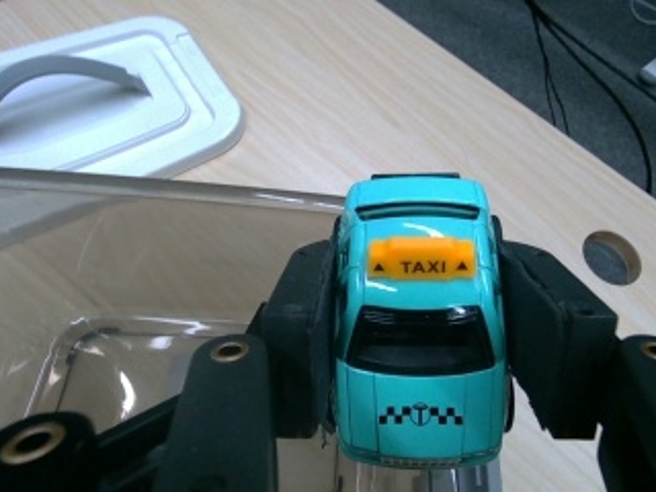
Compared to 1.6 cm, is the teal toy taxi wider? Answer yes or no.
Yes
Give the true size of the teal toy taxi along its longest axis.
6.0 cm
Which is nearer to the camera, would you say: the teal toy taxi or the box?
The teal toy taxi
